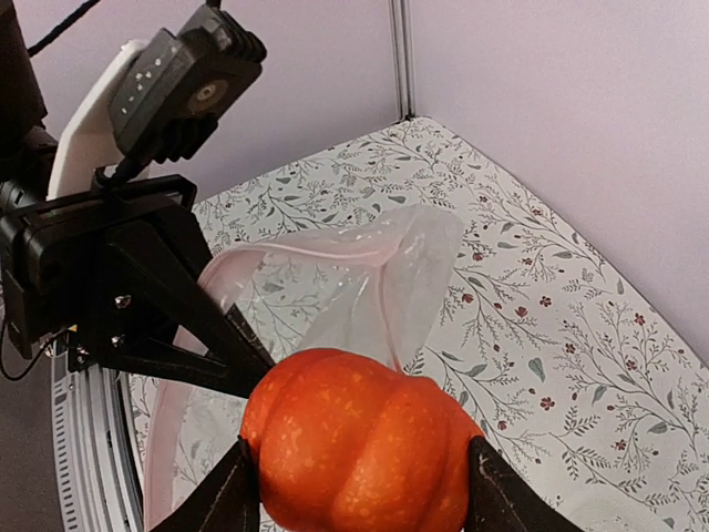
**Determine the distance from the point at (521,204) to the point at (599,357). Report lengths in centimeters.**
28 centimeters

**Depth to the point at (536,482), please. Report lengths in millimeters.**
318 millimeters

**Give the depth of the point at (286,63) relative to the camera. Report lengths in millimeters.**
644 millimeters

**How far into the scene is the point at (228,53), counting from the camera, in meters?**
0.09 meters

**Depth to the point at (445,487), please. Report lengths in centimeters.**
7 centimeters

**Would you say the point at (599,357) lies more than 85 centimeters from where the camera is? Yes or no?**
no

